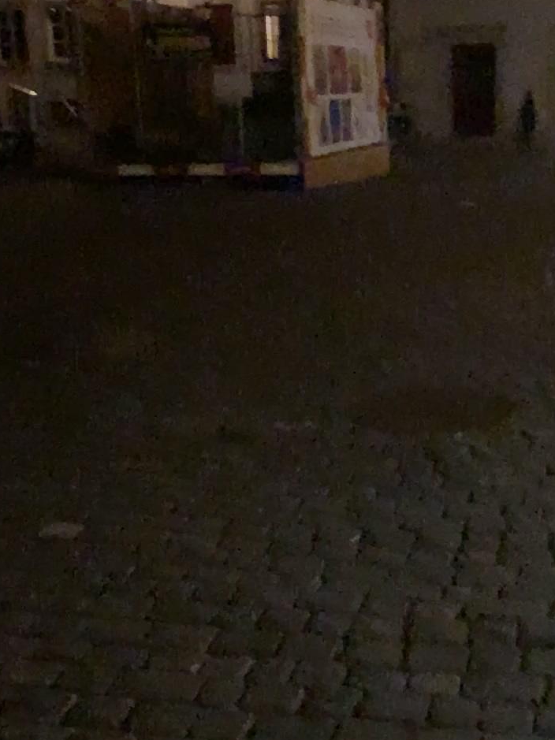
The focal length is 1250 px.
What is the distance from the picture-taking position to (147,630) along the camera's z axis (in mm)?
3307

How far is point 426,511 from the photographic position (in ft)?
13.2

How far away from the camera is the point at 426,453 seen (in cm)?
457

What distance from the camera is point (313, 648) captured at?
317 centimetres

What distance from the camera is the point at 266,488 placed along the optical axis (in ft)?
14.2

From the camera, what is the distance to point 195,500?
4.23 metres
